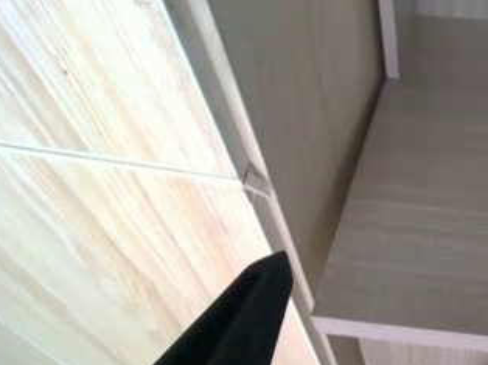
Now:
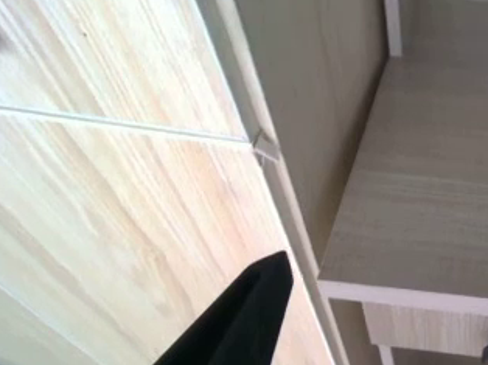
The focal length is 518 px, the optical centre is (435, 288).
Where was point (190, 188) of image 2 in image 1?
[179, 223]
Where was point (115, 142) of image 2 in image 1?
[100, 177]
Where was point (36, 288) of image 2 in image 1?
[25, 314]
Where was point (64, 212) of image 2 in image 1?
[50, 243]
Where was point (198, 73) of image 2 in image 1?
[183, 111]
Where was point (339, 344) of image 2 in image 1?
out of view
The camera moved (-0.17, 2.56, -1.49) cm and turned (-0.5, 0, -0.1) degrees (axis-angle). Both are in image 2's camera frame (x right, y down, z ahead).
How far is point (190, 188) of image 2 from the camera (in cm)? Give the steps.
Match in image 1: (179, 223)
Lens distortion: small
With the camera's turn undone = (179, 223) rotated by (0.5, 0, 0.1) degrees = (179, 218)
Disparity in y = 218 - 188 = 30 px
Pixels from centre = 218 - 288 = -70 px
Depth = (focal length × move down - pixels from centre × move ahead) / disparity = (518 × 2.56 - (-70) × (-1.49)) / 30 = (1326.08 - 104.3) / 30 = 1221.78 / 30 = 40.7 cm
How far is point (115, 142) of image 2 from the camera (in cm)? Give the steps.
Match in image 1: (100, 177)
Lens distortion: small
With the camera's turn undone = (100, 177) rotated by (0.5, 0, 0.1) degrees = (100, 172)
Disparity in y = 172 - 142 = 30 px
Pixels from centre = 172 - 288 = -116 px
Depth = (focal length × move down - pixels from centre × move ahead) / disparity = (518 × 2.56 - (-116) × (-1.49)) / 30 = (1326.08 - 172.84) / 30 = 1153.24 / 30 = 38.4 cm
